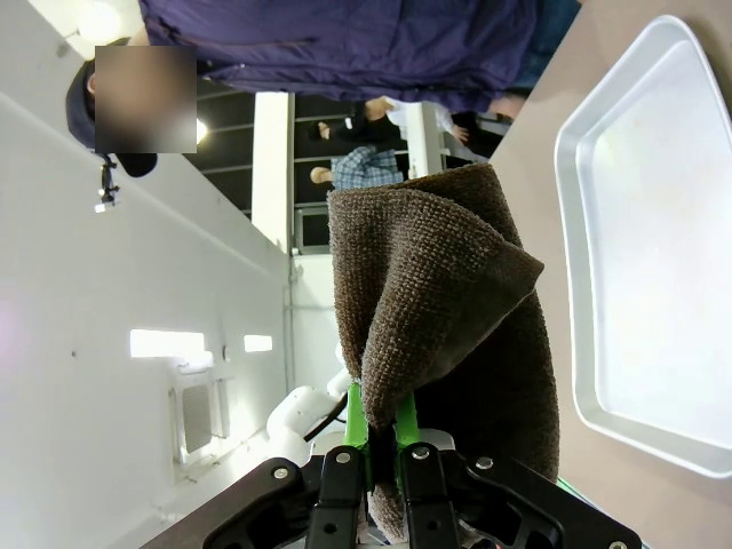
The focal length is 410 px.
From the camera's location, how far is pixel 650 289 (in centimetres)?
33.7

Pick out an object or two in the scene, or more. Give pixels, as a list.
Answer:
- brown cloth (442, 332)

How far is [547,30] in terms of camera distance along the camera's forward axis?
552 millimetres

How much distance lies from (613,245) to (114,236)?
99.51 inches

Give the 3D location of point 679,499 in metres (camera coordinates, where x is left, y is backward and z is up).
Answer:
(-0.281, -0.262, -0.195)

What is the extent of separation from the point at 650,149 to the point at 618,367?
0.233m

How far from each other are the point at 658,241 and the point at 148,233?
286.8 cm

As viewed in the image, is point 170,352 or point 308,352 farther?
point 308,352

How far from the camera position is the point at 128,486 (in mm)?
1961

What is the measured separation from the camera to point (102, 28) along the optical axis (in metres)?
2.189

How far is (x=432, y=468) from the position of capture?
95mm

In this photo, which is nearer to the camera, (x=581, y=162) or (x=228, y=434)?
(x=581, y=162)

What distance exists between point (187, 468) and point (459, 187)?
10.573 feet

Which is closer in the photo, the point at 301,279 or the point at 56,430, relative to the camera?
the point at 56,430

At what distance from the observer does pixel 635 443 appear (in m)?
0.317

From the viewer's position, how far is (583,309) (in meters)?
0.454

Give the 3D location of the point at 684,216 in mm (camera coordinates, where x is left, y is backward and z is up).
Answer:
(-268, -278, 55)

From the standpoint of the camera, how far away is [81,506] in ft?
5.002
